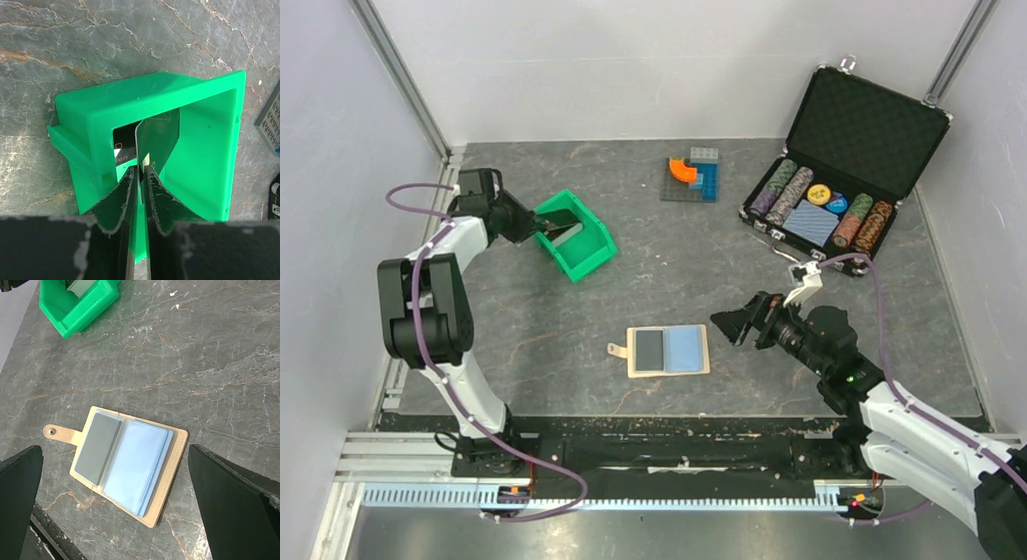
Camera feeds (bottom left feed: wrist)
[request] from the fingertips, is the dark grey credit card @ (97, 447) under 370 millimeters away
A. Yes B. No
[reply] A. Yes
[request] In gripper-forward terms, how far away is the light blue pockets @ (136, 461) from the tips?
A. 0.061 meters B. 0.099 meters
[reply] A. 0.061 meters
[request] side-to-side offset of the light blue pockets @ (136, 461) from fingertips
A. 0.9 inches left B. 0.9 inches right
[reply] B. 0.9 inches right
